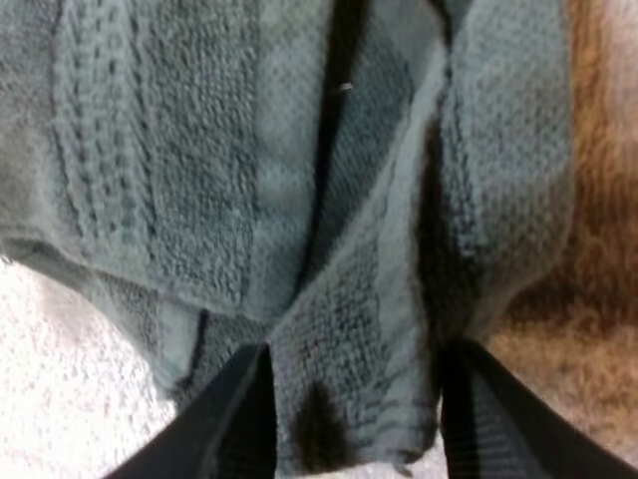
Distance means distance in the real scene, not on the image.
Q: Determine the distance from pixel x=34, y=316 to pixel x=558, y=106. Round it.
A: ~0.23 meters.
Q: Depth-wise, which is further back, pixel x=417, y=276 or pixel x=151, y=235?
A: Pixel x=151, y=235.
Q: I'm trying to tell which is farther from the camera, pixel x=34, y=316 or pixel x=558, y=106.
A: Pixel x=34, y=316.
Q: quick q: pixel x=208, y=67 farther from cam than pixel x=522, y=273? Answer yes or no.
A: Yes.
